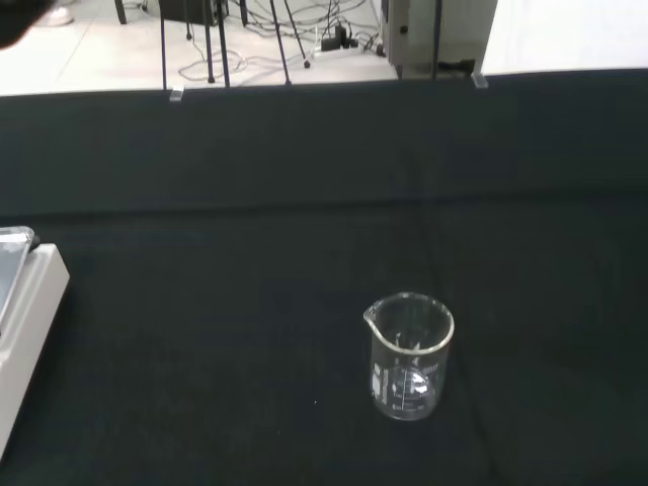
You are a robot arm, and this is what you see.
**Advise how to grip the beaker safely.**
Gently by its sides, as glass can break

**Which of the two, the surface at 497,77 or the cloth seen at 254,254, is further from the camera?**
the surface at 497,77

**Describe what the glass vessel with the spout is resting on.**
It is resting on a black cloth-like surface.

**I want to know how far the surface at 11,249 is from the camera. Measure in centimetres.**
61.2 cm

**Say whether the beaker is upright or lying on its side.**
upright

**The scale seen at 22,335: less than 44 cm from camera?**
no

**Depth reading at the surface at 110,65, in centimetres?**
276.2 cm

